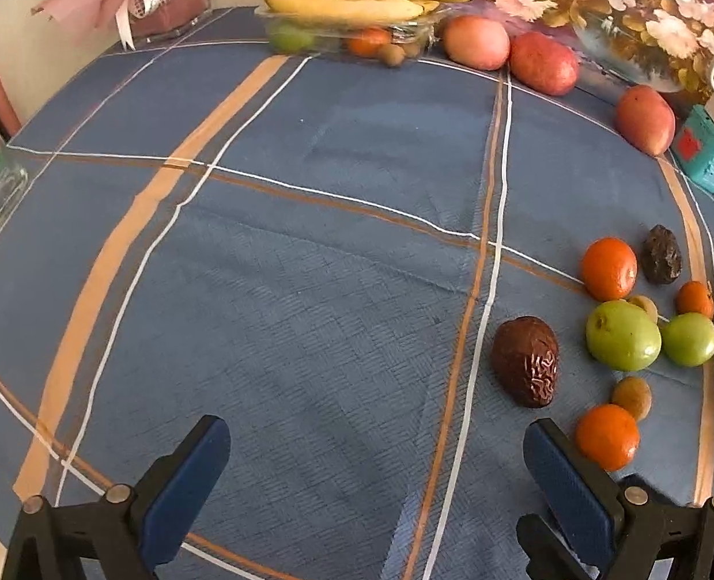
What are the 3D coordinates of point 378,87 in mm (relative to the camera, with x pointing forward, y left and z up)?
(276, -17, 180)

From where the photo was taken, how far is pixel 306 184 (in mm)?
218

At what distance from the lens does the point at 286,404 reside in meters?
0.16

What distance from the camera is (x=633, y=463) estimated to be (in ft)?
0.46

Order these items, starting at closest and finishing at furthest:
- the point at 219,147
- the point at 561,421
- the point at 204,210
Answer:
the point at 561,421 < the point at 204,210 < the point at 219,147

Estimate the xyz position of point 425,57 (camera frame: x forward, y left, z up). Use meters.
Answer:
(0.310, -0.068, 0.247)

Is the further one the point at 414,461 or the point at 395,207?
the point at 395,207

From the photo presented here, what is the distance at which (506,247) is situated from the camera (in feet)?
0.66

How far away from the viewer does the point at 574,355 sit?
6.70 inches

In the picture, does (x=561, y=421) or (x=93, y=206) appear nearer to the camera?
(x=561, y=421)

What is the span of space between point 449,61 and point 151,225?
324 mm

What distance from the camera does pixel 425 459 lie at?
14.6 cm

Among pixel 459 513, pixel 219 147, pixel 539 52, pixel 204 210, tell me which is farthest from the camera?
pixel 539 52

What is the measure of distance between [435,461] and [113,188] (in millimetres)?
286

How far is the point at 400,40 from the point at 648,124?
26.5 cm

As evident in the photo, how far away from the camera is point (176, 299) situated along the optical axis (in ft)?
0.59

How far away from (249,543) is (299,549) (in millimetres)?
23

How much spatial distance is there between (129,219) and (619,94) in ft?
1.74

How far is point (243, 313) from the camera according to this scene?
0.18 meters

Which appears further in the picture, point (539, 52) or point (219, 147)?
point (539, 52)

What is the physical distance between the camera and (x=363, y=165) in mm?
228

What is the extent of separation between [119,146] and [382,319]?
0.912ft

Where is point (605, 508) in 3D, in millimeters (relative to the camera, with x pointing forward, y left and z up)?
(52, -54, -47)
